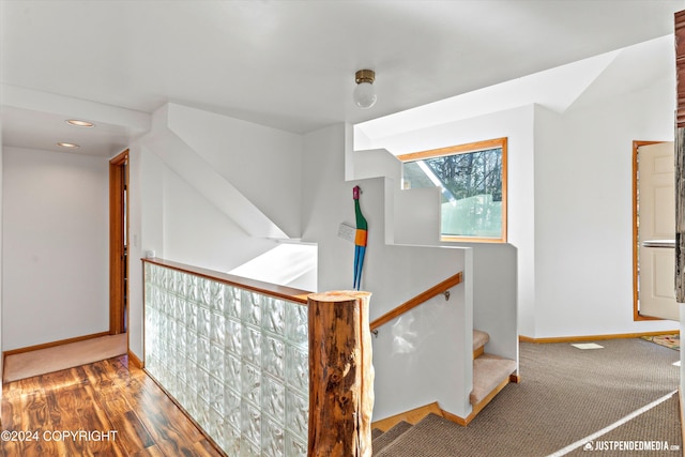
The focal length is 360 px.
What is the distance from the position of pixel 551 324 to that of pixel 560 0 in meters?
3.17

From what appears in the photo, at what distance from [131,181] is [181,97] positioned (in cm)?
136

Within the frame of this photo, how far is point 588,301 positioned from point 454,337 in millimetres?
2365

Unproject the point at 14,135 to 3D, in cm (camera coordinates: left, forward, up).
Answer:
(275, 302, 78)

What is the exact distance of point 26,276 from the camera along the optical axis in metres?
3.54

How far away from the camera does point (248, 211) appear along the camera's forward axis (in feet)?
10.9

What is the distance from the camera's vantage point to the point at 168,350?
2.79 m

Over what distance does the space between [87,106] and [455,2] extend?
2.50 m

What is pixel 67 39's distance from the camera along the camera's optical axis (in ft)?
5.49

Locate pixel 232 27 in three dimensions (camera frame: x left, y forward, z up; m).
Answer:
(0.48, 1.57, 0.88)

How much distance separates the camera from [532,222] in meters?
3.57

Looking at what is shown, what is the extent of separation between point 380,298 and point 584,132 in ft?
9.10

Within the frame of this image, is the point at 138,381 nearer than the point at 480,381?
No

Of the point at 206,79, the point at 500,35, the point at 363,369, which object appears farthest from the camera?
the point at 206,79

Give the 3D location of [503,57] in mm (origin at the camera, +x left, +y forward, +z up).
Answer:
(-828, 1849, 880)

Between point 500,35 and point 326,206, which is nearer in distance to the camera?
point 500,35

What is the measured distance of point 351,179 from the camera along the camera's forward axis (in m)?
3.09

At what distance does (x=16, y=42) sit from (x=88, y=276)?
9.38 feet

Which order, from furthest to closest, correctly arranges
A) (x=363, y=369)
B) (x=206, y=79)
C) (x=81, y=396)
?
1. (x=81, y=396)
2. (x=206, y=79)
3. (x=363, y=369)

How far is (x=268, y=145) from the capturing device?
10.5ft

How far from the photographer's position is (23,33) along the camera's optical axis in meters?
1.63

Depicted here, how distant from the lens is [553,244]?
361 centimetres
